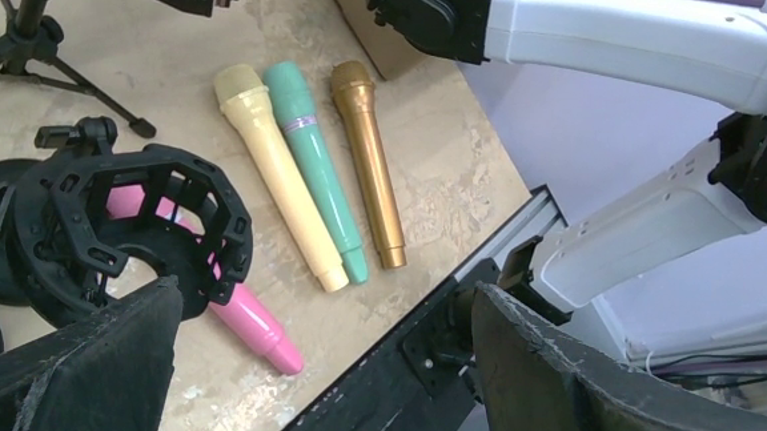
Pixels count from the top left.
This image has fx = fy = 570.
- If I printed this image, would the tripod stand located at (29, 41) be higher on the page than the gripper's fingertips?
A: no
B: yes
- B
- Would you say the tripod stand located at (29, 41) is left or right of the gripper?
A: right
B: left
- B
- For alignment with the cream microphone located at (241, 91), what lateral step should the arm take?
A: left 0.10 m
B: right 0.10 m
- A
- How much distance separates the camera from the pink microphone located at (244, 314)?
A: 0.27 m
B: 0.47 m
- B
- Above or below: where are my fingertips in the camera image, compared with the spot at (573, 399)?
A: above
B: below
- A
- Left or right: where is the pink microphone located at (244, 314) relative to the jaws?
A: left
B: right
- A
